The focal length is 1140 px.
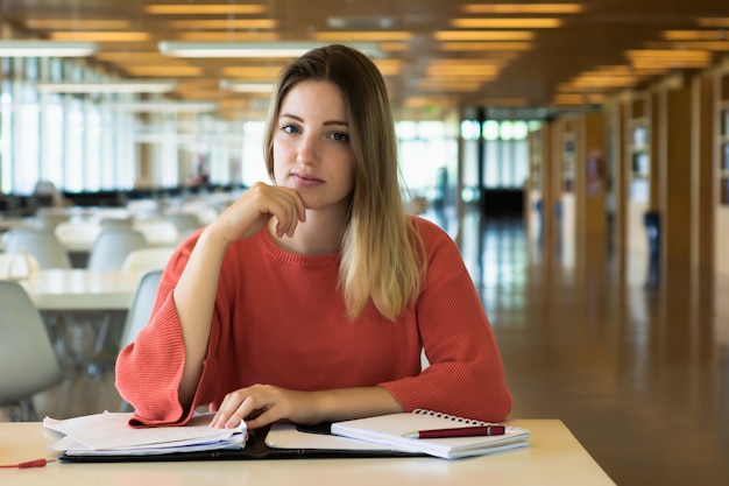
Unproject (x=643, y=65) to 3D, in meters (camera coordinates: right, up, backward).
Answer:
(4.61, 2.93, -18.91)

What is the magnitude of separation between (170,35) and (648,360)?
10118 mm

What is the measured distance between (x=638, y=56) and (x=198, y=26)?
7.16 m

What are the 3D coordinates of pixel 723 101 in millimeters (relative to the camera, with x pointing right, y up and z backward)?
(4272, 1676, -13602)

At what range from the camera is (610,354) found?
22.9 ft

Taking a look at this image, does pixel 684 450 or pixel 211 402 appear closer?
pixel 211 402

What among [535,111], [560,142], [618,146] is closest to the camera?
[618,146]

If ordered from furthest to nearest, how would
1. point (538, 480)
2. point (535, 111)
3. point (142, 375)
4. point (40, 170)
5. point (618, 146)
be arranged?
point (535, 111) > point (618, 146) > point (40, 170) > point (142, 375) > point (538, 480)

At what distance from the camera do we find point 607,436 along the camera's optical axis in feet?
15.8

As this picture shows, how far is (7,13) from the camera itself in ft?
45.5

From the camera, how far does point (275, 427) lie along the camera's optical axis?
5.51 ft

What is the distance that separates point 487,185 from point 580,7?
23.2m

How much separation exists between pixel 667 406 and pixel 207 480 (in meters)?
4.45

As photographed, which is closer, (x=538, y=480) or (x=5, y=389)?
(x=538, y=480)

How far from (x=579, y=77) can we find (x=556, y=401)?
16.8 metres

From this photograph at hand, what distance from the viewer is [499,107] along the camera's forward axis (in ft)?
101

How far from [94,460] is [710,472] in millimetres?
3234

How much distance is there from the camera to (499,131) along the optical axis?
36.6m

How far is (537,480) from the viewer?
1.40 m

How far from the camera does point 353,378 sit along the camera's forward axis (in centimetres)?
189

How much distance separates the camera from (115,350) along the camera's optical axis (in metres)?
4.80

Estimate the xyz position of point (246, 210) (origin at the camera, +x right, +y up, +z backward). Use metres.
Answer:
(-0.18, 0.05, -1.77)

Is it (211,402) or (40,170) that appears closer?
(211,402)
